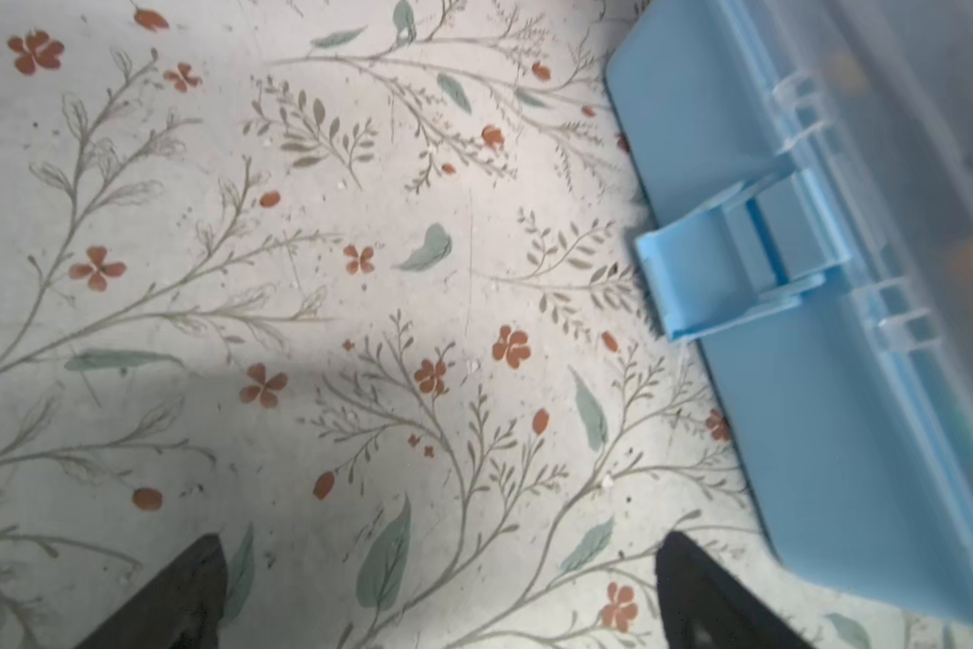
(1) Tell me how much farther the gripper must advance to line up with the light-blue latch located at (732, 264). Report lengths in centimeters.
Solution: 10.8
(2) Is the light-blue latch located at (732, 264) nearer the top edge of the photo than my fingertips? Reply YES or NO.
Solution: YES.
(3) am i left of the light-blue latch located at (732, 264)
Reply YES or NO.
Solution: YES.
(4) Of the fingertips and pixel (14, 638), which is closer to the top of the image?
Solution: The fingertips.
